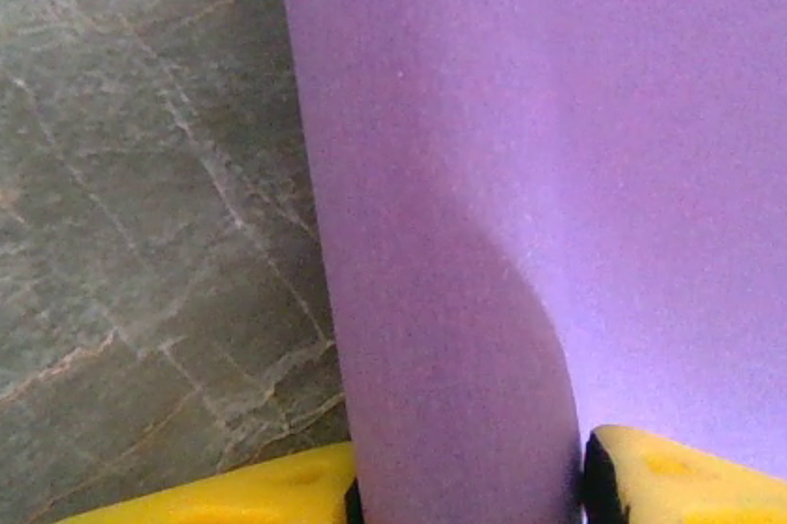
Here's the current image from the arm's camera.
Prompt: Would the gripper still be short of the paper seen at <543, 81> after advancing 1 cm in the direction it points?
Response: yes

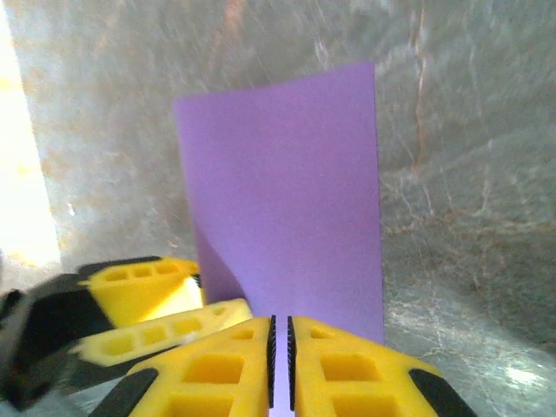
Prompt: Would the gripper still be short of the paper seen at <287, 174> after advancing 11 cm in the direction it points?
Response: no

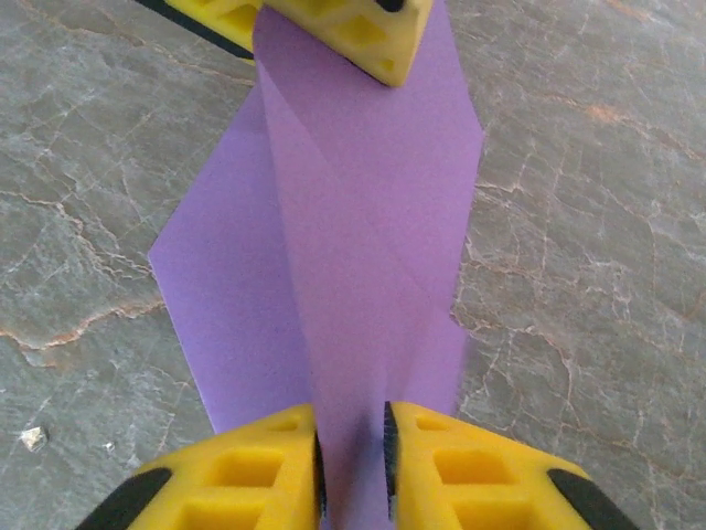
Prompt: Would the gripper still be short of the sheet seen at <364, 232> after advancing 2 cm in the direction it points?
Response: yes

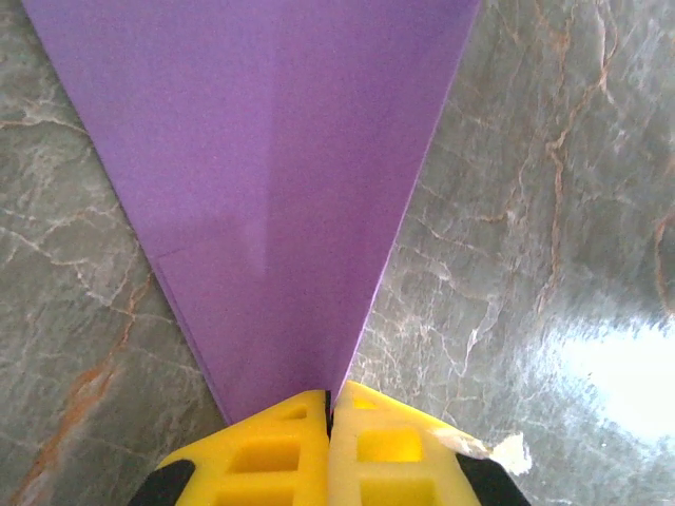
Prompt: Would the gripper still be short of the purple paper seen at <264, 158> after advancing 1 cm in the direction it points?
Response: yes

